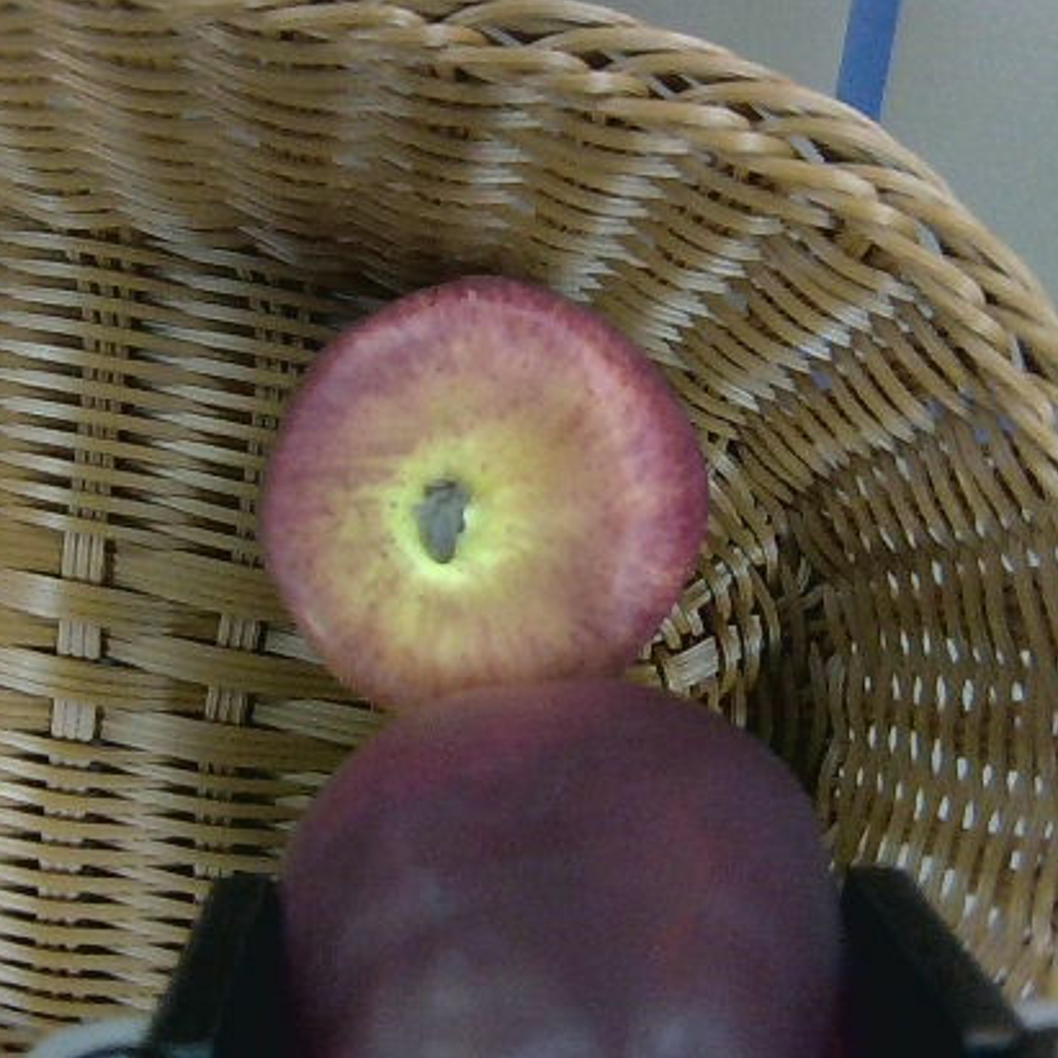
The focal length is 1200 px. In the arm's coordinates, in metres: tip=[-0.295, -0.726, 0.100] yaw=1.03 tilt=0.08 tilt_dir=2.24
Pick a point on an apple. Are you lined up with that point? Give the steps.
Apple: pixel (487, 477)
Where the gripper would land: (554, 922)
Offset right in the image ≈ -0.006 m
Offset up in the image ≈ 0.059 m
Image right, in the arm's axes = (cos(yaw), sin(yaw)) = (cos(1.03), sin(1.03)) = (0.515, 0.857)
Image up, in the arm's axes = (-sin(yaw), cos(yaw)) = (-0.857, 0.515)
Move = offset right * image right + offset up * image up = -0.006 * (0.515, 0.857) + 0.059 * (-0.857, 0.515) = (-0.054, 0.025) m
Goal = tip + move = (-0.295, -0.726) + (-0.054, 0.025) = (-0.349, -0.701) m
Distance to move = sqrt((-0.054)^2 + 0.025^2) = 0.060 m
Lined up (within 0.02 m)? 0.060 >= 0.02, so no
